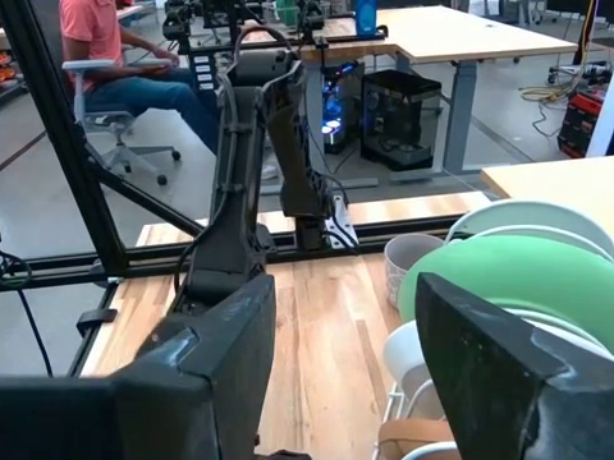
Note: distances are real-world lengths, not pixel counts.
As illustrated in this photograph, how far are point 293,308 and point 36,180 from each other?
2.901 meters

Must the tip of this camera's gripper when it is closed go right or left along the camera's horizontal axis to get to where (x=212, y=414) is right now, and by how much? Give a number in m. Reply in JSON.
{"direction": "left", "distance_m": 0.024}

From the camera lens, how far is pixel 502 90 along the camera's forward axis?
3.917 metres

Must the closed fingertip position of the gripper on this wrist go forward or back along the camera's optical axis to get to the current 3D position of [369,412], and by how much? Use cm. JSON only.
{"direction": "forward", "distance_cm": 39.8}

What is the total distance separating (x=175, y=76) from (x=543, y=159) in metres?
2.311

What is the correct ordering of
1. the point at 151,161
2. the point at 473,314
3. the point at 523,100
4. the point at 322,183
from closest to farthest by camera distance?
the point at 473,314 → the point at 322,183 → the point at 151,161 → the point at 523,100

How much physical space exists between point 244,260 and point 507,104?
3.826 meters

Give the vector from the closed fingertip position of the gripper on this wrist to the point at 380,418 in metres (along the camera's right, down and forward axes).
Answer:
(0.078, 0.210, 0.389)

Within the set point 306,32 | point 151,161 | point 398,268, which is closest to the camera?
point 398,268

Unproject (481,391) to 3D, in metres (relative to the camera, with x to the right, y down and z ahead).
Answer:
(0.031, 0.029, 0.073)

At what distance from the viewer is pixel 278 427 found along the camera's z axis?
0.498 m

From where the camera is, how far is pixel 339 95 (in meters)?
2.676

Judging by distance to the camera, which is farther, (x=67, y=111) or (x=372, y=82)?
(x=372, y=82)

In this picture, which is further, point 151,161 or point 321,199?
point 151,161

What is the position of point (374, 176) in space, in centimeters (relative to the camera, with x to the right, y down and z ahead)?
(42.1, -33.2, 259.8)

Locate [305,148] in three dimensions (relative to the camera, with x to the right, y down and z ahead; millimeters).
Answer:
(-3, -115, 587)

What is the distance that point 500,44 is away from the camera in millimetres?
2014

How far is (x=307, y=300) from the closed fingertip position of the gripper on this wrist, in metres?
0.583

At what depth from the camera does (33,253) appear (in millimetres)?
2095

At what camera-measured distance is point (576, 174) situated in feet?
3.265

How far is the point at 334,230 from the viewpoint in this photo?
2.588ft

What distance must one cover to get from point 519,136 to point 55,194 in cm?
321.4

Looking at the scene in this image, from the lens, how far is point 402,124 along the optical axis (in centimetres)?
251.2

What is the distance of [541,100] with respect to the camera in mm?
3559

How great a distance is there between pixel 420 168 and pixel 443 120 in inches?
14.42

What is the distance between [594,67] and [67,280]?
4.106 meters
